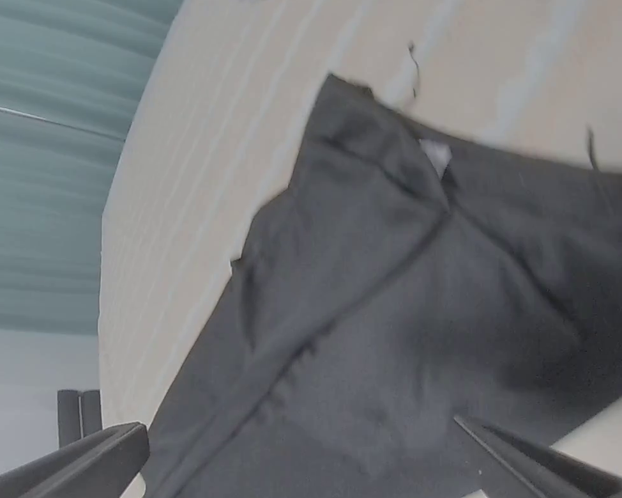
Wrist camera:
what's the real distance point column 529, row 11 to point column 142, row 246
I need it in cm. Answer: 66.8cm.
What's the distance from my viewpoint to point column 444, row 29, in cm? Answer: 17.3cm.
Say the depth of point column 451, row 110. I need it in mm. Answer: 165mm.
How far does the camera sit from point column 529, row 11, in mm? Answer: 132mm.
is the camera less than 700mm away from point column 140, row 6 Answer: No.
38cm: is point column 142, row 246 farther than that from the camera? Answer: Yes.
